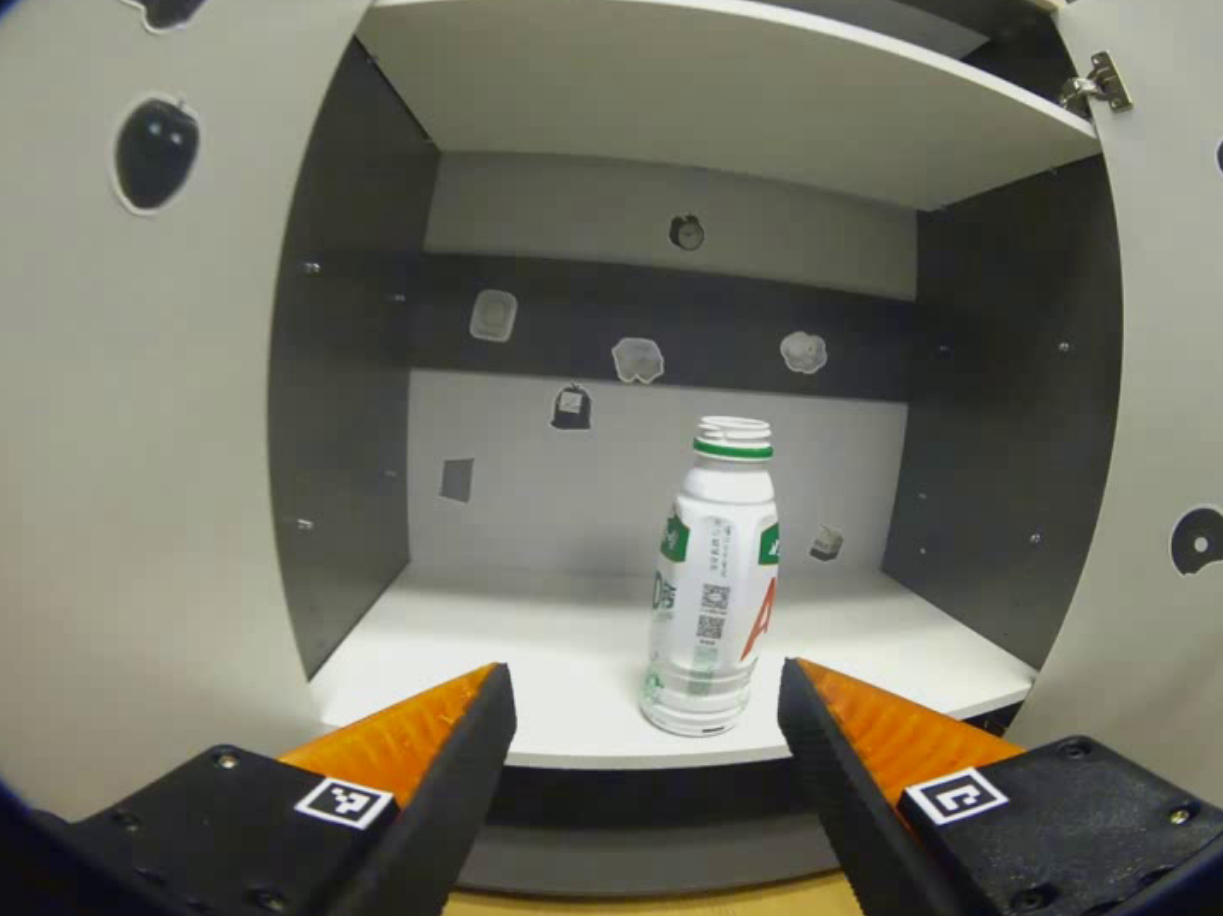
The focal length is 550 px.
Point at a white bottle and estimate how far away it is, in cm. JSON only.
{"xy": [715, 577], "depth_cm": 25.4}
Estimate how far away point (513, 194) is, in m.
0.486
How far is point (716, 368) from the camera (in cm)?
52.3
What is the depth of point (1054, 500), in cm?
32.1
